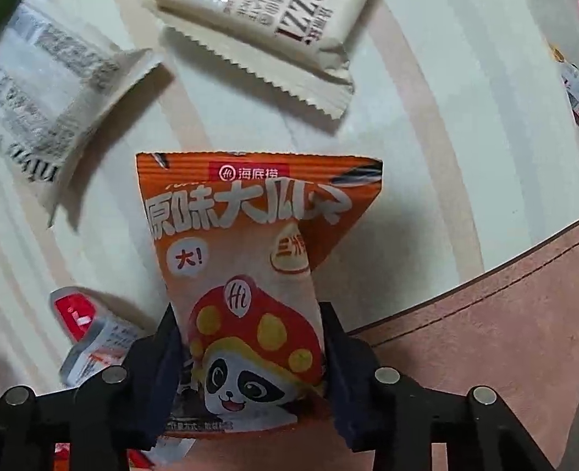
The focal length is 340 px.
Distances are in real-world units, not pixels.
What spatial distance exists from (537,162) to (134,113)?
0.507ft

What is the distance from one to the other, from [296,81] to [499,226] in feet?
0.29

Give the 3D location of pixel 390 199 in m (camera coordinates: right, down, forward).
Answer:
(0.034, -0.012, 0.111)

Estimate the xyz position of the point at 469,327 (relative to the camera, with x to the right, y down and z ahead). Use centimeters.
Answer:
(7.3, 3.7, 11.9)

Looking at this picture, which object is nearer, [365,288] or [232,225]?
[232,225]

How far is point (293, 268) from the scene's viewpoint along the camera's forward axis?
8.5 cm

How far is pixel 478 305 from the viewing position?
0.12 meters

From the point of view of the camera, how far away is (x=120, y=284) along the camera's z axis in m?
0.14

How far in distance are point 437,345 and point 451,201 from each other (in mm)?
57

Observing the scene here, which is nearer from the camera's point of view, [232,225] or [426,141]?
[232,225]

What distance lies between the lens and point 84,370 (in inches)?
4.76

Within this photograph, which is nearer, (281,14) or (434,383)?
(281,14)

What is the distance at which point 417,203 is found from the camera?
111 millimetres

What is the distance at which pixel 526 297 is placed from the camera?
11.3cm

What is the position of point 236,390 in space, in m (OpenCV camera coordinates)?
(-0.013, 0.042, 0.085)

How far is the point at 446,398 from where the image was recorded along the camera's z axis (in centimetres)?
7.1

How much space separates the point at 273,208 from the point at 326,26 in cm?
5.5

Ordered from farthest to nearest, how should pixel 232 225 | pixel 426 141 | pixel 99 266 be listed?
pixel 99 266 → pixel 426 141 → pixel 232 225

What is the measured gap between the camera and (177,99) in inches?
4.39

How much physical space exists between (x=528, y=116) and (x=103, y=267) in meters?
0.18

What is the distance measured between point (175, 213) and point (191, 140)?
48mm

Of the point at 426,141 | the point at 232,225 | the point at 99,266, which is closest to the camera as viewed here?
the point at 232,225

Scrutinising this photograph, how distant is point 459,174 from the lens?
0.348 ft
